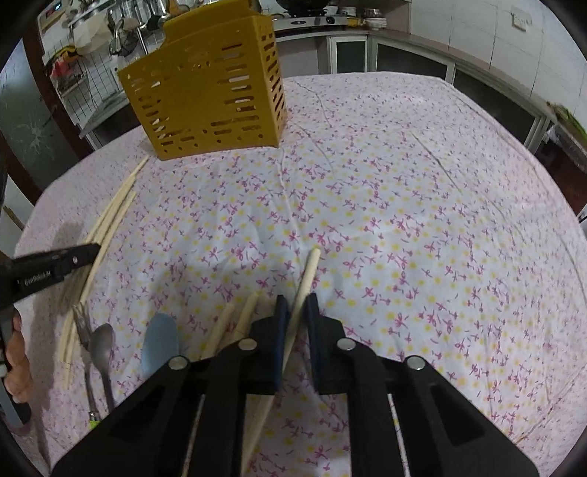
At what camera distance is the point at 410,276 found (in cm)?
12.3

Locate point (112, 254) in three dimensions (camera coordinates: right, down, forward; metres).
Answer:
(-0.169, 0.014, 0.163)

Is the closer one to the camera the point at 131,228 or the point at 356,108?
the point at 131,228

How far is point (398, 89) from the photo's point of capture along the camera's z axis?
26.6cm

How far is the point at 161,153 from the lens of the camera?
0.737ft

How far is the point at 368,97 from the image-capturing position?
252mm

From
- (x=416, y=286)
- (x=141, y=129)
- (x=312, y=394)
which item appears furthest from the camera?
(x=141, y=129)

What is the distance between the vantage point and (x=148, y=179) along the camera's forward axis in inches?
8.42

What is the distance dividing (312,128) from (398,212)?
0.13 m

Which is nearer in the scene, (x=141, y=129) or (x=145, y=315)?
(x=145, y=315)

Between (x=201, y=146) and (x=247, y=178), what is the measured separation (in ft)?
0.27

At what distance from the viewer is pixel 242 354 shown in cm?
7.0

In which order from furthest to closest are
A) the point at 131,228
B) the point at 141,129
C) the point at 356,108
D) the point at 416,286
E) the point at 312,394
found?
1. the point at 141,129
2. the point at 356,108
3. the point at 131,228
4. the point at 416,286
5. the point at 312,394

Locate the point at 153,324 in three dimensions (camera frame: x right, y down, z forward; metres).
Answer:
(-0.087, 0.053, 0.115)

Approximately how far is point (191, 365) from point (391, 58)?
4.862 feet

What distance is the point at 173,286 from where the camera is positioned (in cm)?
14.0

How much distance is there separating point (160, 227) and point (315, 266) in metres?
0.13

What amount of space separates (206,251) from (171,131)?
15.0 cm

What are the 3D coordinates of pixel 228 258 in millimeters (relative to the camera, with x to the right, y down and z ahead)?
(-43, 13, 147)

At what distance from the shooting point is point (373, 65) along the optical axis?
3.317ft

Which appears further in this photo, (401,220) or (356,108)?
(356,108)

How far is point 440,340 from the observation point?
0.327 ft

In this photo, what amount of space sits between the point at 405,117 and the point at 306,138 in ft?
0.41
